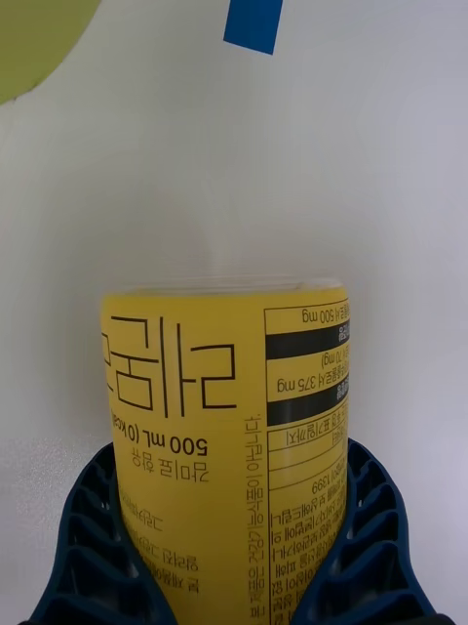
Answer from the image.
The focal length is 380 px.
Q: Tell me the distance from the viewpoint to pixel (361, 127). Answer in mm. Roughly is fine. Spell it out.
A: one hundred fifty-one millimetres
Q: How far away from the viewer does pixel (246, 31) sit? Answer in mm. Roughly is fine. Spell it out.
A: one hundred forty-one millimetres
Q: what depth is pixel (19, 78) at
Answer in mm. Roughly is fine. Spell it out.
A: one hundred twenty-nine millimetres
Q: Tell me the distance from the viewpoint to pixel (52, 301). Answer in mm. Roughly is fine. Spell it out.
A: one hundred thirty-nine millimetres
Q: What's farther from the viewpoint: pixel (56, 257) or pixel (444, 364)?
A: pixel (444, 364)
Q: Need depth of pixel (418, 473) from the camera. Answer in mm. Roughly is fine. Spell it out.
A: one hundred sixty-nine millimetres
